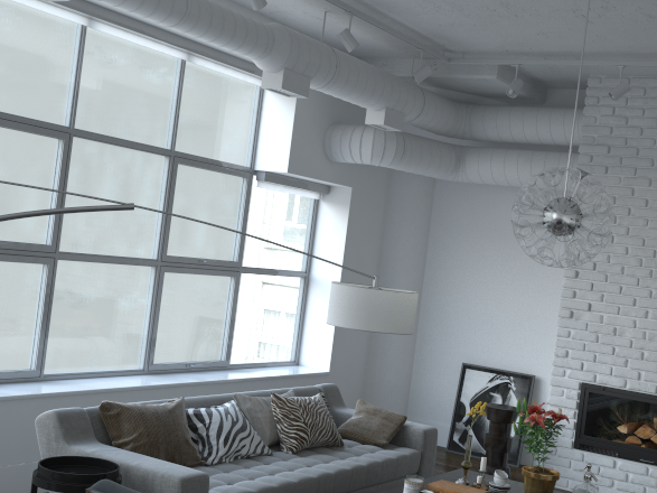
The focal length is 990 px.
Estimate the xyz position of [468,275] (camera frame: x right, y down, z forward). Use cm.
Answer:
(124, 25, 874)

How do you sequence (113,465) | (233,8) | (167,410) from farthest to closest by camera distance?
(233,8), (167,410), (113,465)

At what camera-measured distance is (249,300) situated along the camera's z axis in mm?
42681

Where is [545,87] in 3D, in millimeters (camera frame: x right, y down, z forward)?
(1865, -1362, 8416)

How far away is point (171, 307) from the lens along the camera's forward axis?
26976mm

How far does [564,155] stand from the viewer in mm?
7873

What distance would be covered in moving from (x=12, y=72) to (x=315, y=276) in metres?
16.0

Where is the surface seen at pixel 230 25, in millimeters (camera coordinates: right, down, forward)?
(-566, -1282, 5842)

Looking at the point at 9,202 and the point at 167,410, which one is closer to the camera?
the point at 167,410

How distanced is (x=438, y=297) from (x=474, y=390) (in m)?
0.91

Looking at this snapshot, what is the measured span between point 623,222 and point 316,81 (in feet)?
8.55

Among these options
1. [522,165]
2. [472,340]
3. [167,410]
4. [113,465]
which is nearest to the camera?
[113,465]

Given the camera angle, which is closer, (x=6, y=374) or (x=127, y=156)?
(x=6, y=374)

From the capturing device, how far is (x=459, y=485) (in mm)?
5067

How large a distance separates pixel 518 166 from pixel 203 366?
9.77 ft

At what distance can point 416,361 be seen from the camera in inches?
353

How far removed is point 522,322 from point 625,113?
203 cm

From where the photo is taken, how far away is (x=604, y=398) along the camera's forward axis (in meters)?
7.40

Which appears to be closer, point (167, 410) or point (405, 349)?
point (167, 410)

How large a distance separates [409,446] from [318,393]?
70 cm

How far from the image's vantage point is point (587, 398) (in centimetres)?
747

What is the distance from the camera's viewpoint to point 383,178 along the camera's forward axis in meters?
8.82

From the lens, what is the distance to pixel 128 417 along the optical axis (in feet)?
16.9
